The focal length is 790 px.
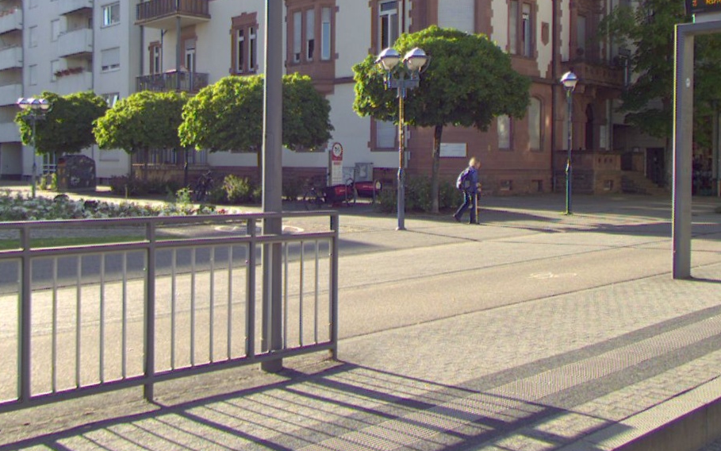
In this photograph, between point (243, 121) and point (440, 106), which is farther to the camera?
point (243, 121)

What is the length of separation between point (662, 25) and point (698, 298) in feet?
95.2

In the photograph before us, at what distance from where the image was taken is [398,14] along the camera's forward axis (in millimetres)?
31861

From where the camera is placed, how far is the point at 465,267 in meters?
10.6

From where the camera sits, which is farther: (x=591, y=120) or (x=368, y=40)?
(x=591, y=120)

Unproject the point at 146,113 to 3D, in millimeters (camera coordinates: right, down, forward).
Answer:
(-9111, -4567, 32478)

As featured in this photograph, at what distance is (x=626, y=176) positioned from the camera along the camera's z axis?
36.0 meters

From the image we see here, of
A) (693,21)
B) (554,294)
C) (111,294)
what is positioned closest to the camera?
(554,294)

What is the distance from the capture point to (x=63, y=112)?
3819 cm

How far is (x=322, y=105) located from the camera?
1119 inches

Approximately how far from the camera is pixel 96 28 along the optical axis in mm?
48578

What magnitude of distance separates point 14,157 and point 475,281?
59238 mm

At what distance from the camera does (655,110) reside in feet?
118

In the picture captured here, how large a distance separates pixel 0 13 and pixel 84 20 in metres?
10.5

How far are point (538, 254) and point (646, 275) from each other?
2.84m

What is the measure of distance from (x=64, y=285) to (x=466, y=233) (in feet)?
30.3

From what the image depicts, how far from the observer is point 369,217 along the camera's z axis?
19485 mm

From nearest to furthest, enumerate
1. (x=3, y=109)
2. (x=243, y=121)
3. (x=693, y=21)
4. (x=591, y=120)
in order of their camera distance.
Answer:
1. (x=693, y=21)
2. (x=243, y=121)
3. (x=591, y=120)
4. (x=3, y=109)

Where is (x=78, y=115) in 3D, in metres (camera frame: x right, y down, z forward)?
(-14.30, -5.33, 38.27)

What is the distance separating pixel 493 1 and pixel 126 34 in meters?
24.5

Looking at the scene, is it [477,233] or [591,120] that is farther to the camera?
[591,120]

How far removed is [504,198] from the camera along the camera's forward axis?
2842 cm

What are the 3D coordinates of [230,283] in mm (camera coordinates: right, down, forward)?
(-1537, 661, 9206)
